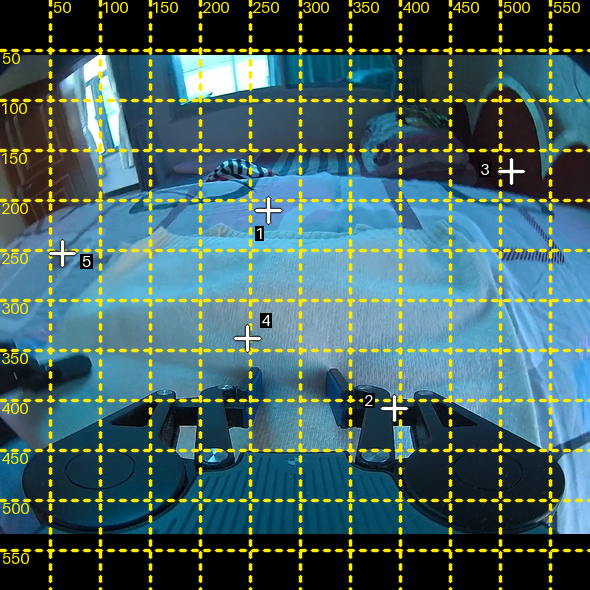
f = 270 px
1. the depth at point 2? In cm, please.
8.4 cm
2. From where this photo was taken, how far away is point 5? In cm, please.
35.8 cm
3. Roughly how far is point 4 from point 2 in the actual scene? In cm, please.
11.1 cm
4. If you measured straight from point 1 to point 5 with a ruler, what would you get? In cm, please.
38.6 cm
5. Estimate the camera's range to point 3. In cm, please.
83.3 cm
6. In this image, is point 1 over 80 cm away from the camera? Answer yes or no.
no
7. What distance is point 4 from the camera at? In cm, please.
17.4 cm
